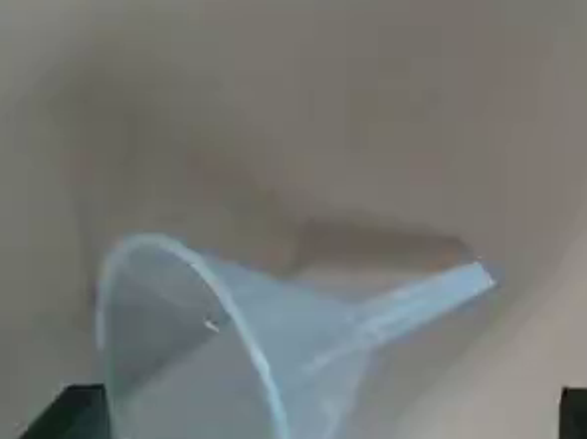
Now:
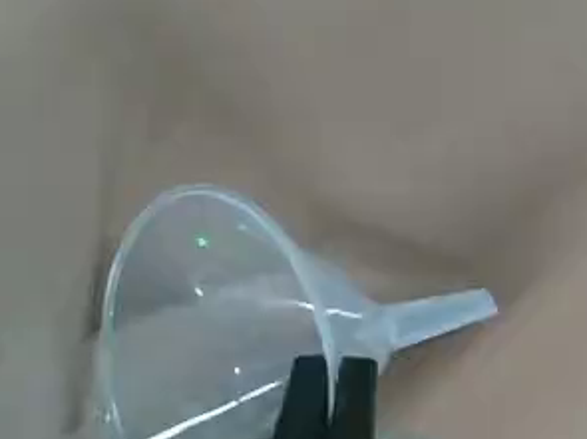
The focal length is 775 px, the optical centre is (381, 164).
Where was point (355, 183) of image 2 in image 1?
[381, 184]
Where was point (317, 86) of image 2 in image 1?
[333, 97]
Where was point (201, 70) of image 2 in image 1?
[225, 97]
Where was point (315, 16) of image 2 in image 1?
[323, 33]
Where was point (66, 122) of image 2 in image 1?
[108, 161]
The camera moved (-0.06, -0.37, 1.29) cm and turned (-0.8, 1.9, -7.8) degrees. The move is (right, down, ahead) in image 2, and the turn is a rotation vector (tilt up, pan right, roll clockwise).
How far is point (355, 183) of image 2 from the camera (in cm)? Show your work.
Match in image 1: (381, 184)
Lens distortion: small
With the camera's turn undone = (381, 184) rotated by (0.8, -1.9, 7.8) degrees = (353, 171)
Disparity in y = 171 - 183 = -12 px
Pixels from centre = 171 - 164 = 7 px
Depth = (focal length × move down - pixels from centre × move ahead) / disparity = (775 × (-0.37) - 7 × 1.29) / (-12) = (-286.75 - 9.03) / (-12) = -295.78 / (-12) = 24.6 cm
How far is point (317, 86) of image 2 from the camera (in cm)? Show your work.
Match in image 1: (333, 97)
Lens distortion: small
With the camera's turn undone = (333, 97) rotated by (0.8, -1.9, 7.8) degrees = (317, 78)
Disparity in y = 78 - 86 = -8 px, too small to triangulate
Depth ≈ 23.2 cm
